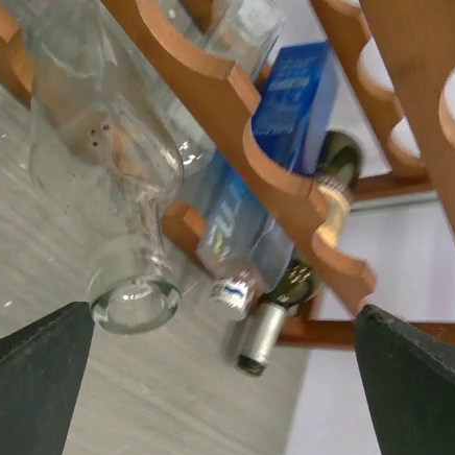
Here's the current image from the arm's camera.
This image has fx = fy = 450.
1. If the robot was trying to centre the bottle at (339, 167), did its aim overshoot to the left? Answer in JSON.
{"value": "yes"}
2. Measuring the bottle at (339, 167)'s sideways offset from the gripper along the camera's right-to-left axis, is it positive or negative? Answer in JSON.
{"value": "negative"}
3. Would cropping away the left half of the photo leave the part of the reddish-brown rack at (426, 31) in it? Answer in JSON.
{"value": "yes"}
